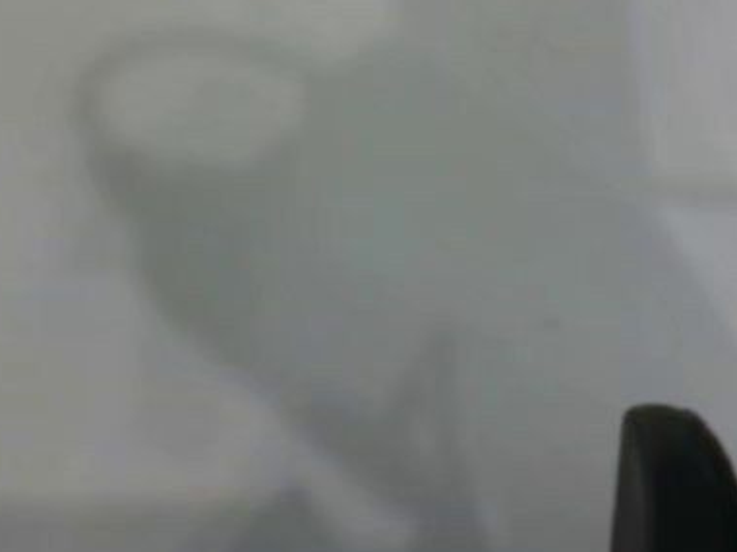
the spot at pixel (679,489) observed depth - 106 millimeters
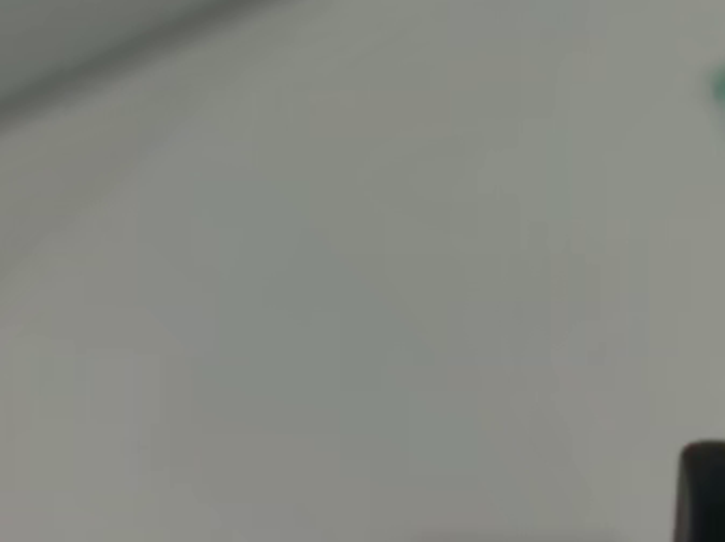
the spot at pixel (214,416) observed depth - 584 millimeters
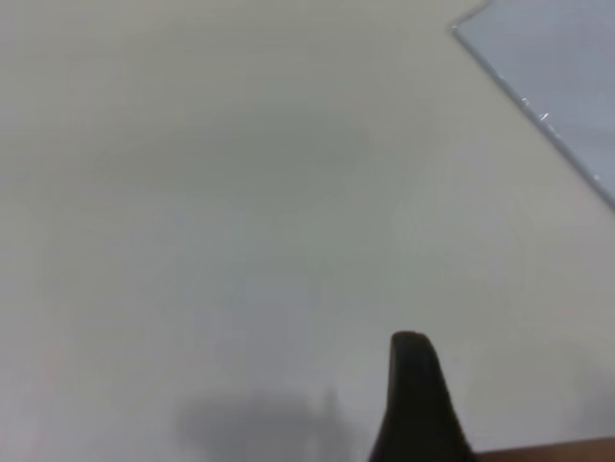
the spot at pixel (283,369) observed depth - 464 millimeters
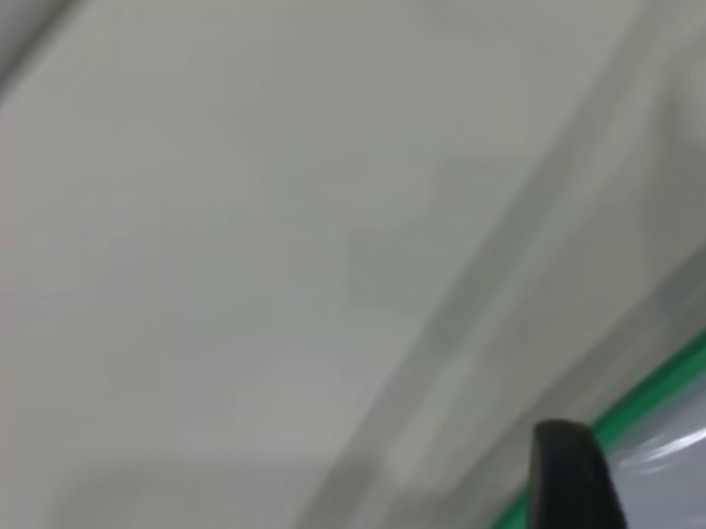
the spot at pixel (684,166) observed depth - 300 millimeters
